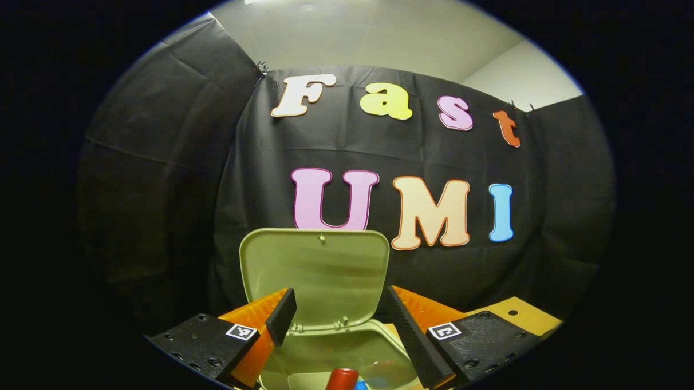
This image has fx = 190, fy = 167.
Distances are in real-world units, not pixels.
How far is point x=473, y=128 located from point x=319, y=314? 95.5 centimeters
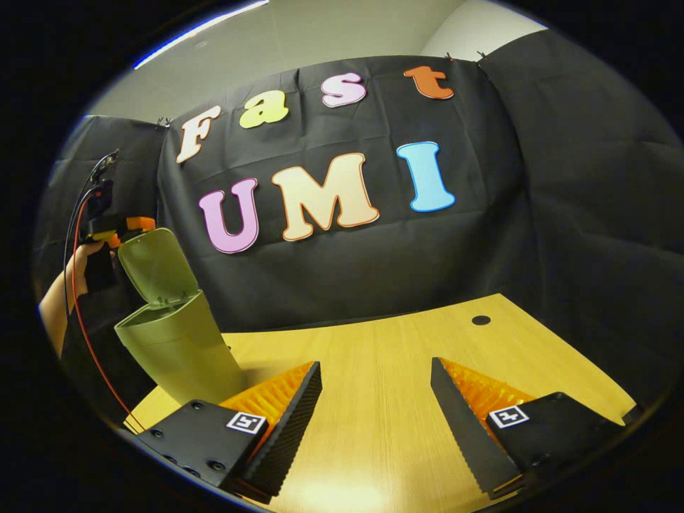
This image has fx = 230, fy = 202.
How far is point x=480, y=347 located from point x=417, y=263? 41.3 centimeters
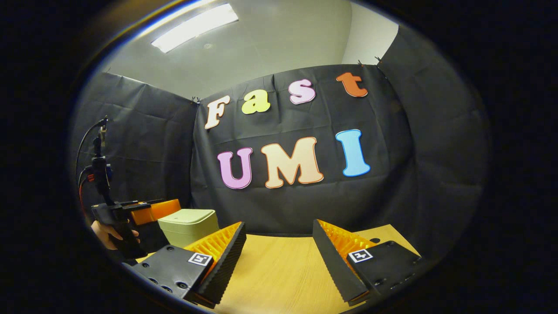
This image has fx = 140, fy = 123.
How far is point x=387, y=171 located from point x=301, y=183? 52.7 centimeters
